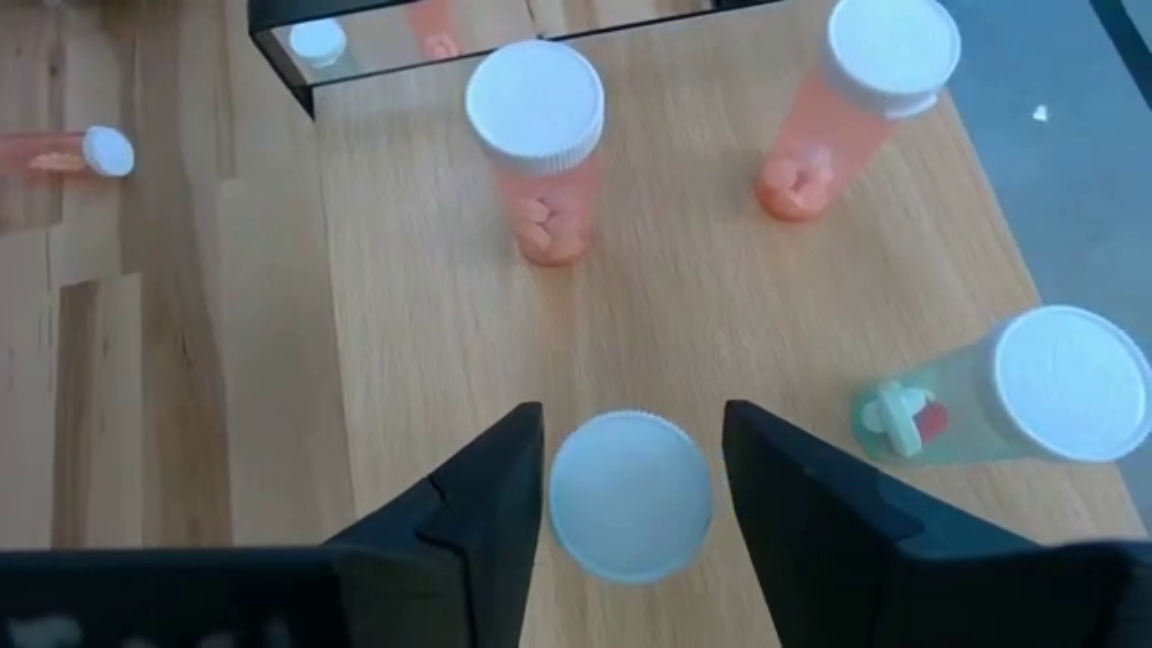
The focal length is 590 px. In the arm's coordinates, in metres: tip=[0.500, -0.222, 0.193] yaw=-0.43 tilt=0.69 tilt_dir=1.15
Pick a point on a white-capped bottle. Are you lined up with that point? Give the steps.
White-capped bottle: pixel (629, 499)
Spot straight below the gripper: (643, 423)
Gap right in the image ≈ -0.003 m
Gap up in the image ≈ -0.015 m
Image right, in the arm's axes = (cos(yaw), sin(yaw)) = (cos(-0.43), sin(-0.43)) = (0.909, -0.417)
Image up, in the arm's axes = (-sin(yaw), cos(yaw)) = (0.417, 0.909)
Move = gap right × image right + gap up × image up = -0.003 × (0.909, -0.417) + (-0.015) × (0.417, 0.909) = (-0.009, -0.012) m
Goal = tip + move = (0.500, -0.222) + (-0.009, -0.012) = (0.491, -0.234) m
Length of the move = √((-0.009)² + (-0.012)²) = 0.015 m
Lined up (within 0.02 m)? 0.015 < 0.02, so yes
